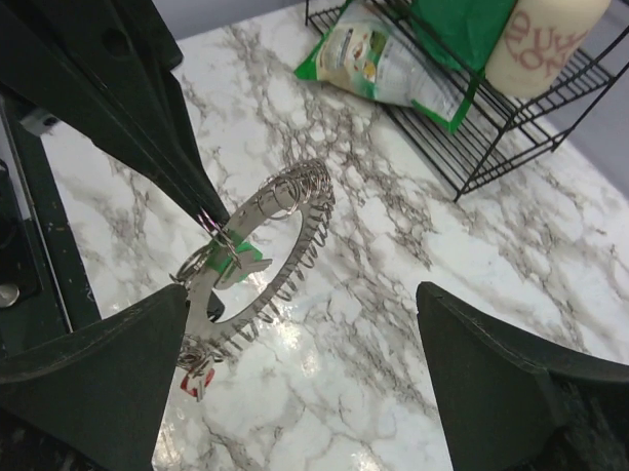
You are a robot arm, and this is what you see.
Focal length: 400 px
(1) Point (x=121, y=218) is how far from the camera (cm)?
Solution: 52.6
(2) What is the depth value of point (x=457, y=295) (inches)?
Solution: 19.7
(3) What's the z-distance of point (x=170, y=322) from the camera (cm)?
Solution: 13.2
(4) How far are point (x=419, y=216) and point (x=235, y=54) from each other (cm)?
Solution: 41.3
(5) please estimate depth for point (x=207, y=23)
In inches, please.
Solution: 28.3
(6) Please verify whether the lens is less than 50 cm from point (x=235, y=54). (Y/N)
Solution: N
